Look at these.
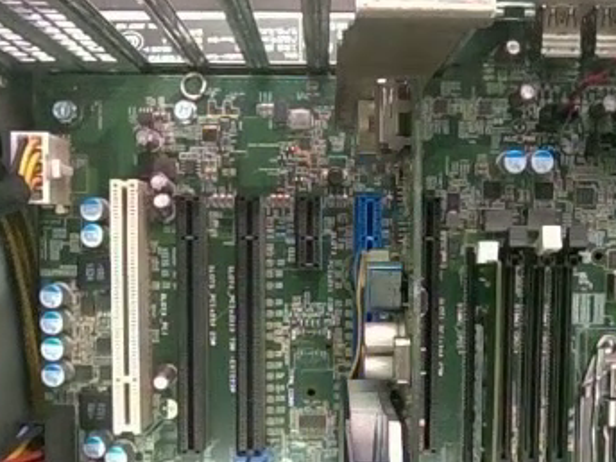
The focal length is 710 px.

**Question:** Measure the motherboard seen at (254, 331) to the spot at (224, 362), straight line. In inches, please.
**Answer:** Around 0.6 inches

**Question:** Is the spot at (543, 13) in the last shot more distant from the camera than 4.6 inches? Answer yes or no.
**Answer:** Yes

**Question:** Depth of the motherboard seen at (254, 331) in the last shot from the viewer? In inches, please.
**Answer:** Around 9.8 inches

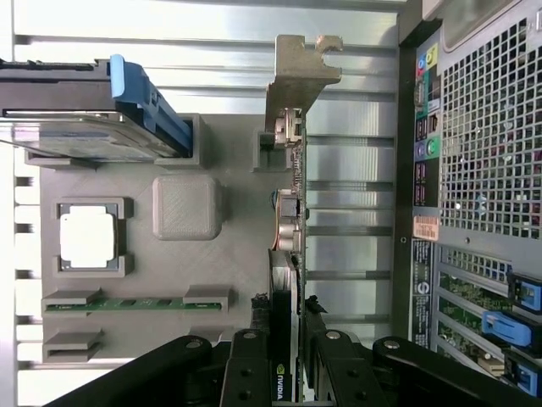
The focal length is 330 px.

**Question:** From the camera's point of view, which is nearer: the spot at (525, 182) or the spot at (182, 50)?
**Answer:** The spot at (525, 182)

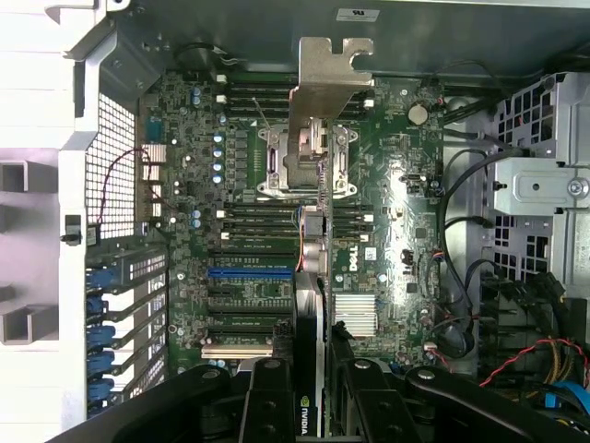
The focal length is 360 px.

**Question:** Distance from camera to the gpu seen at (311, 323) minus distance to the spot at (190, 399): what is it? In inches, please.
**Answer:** Around 1.8 inches

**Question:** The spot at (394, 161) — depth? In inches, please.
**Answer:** Around 14.9 inches

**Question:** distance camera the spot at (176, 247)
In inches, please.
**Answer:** Around 14.8 inches

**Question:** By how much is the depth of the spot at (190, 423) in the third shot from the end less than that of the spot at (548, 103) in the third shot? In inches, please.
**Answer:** 2.6 inches

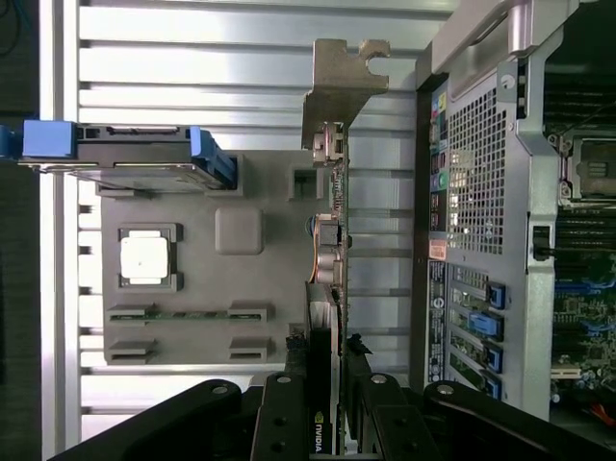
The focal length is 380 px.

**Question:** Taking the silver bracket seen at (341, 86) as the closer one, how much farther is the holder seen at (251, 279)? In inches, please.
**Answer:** Around 9.6 inches

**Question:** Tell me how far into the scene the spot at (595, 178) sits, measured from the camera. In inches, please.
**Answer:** Around 14.3 inches

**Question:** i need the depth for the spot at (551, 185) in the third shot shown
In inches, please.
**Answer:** Around 11.8 inches

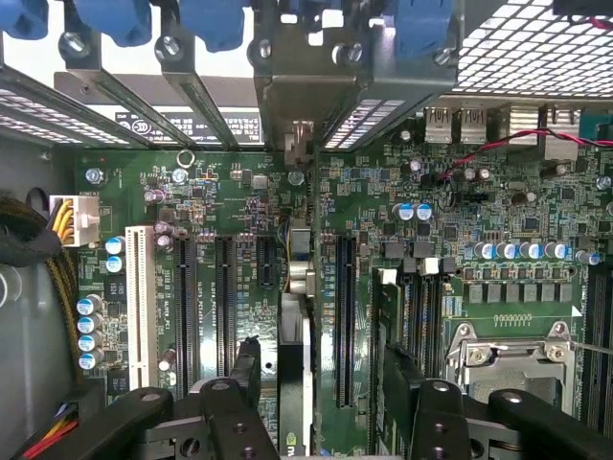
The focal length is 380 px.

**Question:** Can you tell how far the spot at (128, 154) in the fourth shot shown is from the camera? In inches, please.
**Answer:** Around 8.4 inches

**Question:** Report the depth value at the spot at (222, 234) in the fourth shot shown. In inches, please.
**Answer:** Around 8.9 inches

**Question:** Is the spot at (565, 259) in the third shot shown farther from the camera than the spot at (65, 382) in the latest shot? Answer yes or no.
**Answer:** Yes

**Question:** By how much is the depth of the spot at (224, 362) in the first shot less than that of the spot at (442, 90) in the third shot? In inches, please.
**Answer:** 5.1 inches

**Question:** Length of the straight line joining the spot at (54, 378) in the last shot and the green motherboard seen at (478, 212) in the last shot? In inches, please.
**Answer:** Around 9.0 inches

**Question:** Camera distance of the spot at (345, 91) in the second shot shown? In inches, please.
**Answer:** Around 11.5 inches

